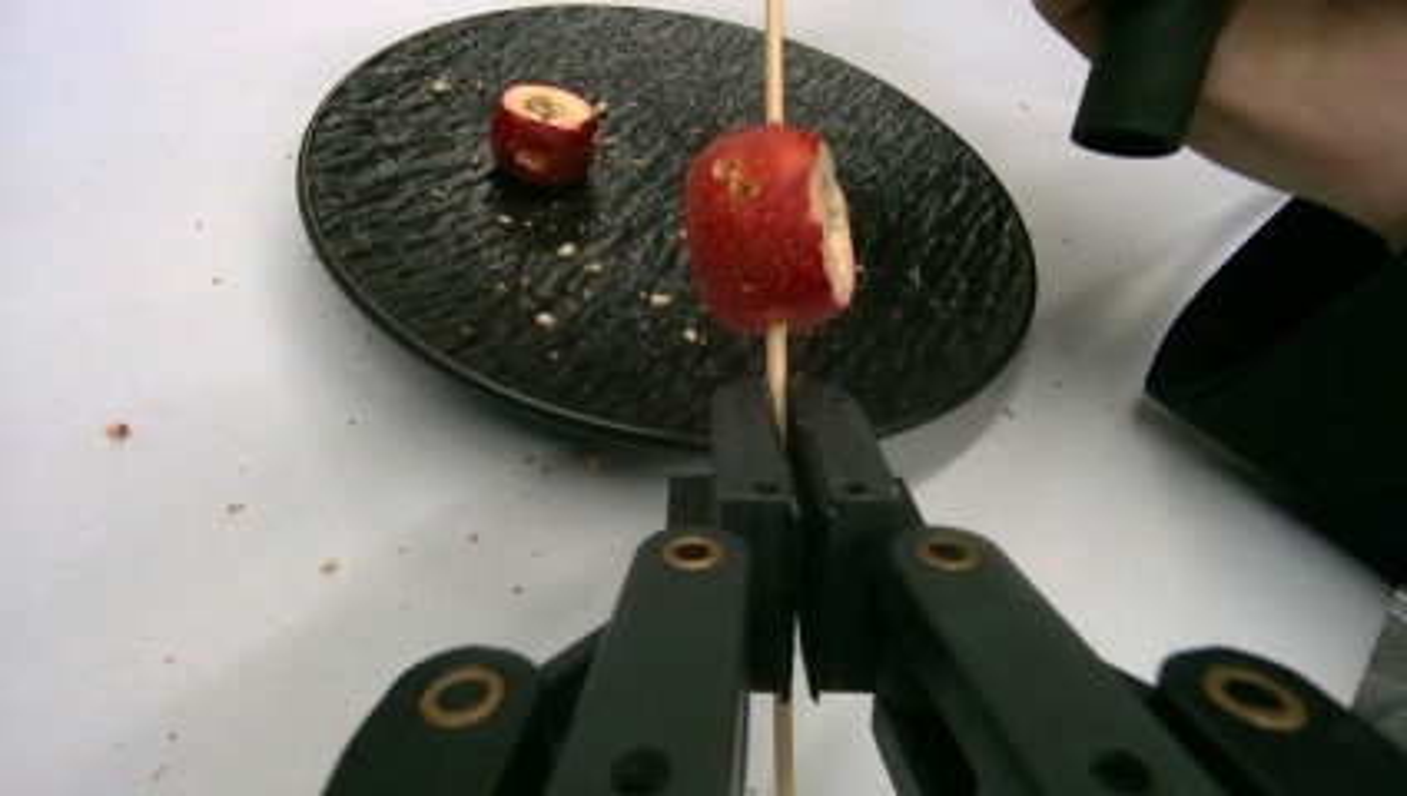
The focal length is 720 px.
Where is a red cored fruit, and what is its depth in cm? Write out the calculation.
Location: (764, 200)
Endpoints: (753, 127), (781, 324)
Apparent span = √((781 − 753)² + (324 − 127)²) = 199 px
Real span ≈ 2.4 cm
Depth = focal length × real span / apparent span = 720 × 2.4 / 199 = 8.7 cm
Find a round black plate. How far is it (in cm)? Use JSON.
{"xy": [529, 286], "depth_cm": 18.0}
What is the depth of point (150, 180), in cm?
19.9
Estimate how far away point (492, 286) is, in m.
0.176
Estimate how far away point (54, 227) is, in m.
0.181
